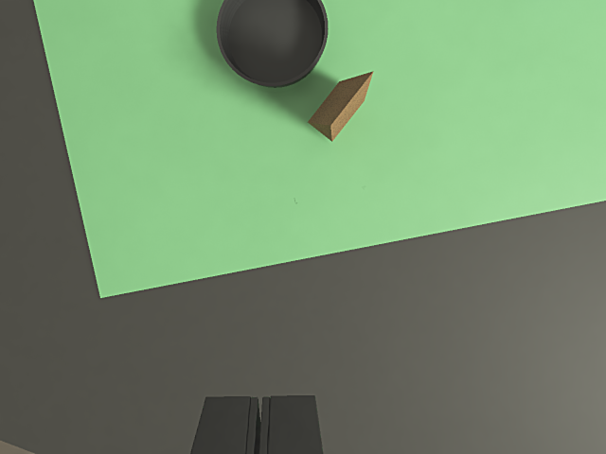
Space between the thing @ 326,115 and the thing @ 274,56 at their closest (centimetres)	2.2
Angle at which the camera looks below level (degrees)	85
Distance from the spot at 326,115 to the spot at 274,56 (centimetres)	9.3
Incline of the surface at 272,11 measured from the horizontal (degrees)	0
